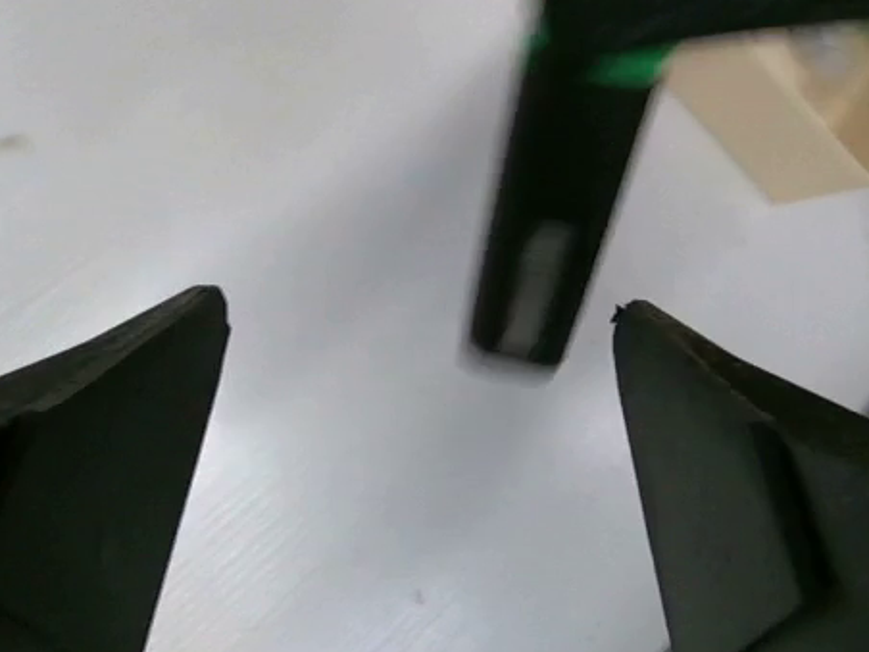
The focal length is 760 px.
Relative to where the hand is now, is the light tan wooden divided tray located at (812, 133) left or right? right
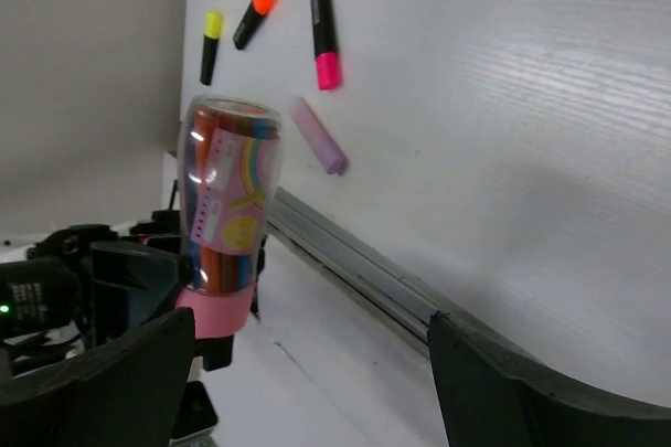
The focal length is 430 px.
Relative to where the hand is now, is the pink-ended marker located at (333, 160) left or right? right
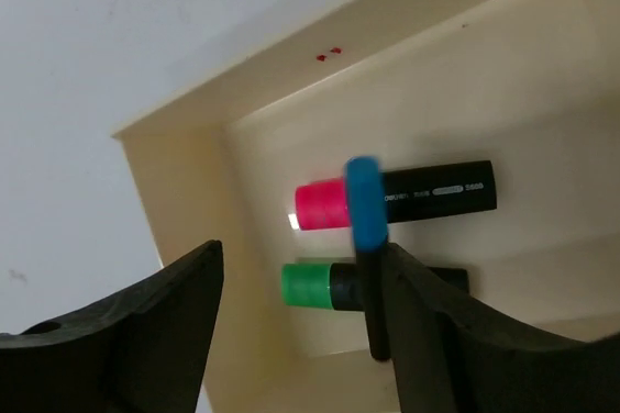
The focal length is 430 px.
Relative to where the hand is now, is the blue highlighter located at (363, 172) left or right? right
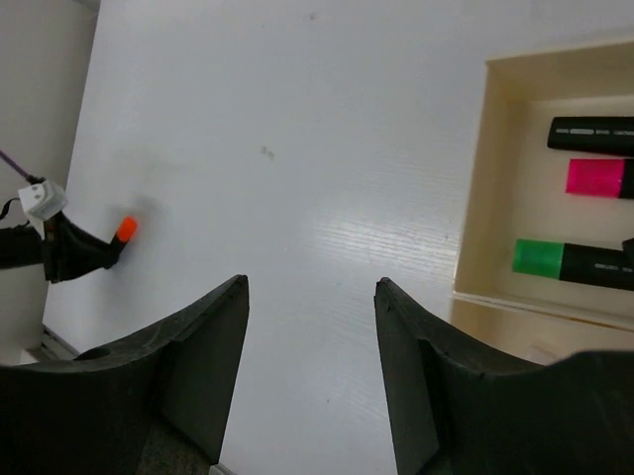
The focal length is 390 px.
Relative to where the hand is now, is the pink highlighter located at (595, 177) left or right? right
